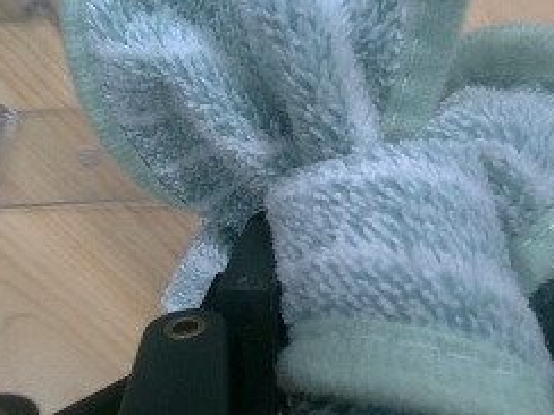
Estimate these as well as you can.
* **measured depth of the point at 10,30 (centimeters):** 25.4
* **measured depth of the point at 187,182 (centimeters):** 9.7
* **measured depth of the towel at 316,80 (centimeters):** 7.5
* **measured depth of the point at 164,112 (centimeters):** 9.0
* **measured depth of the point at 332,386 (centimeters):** 6.4
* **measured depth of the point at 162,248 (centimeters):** 19.4
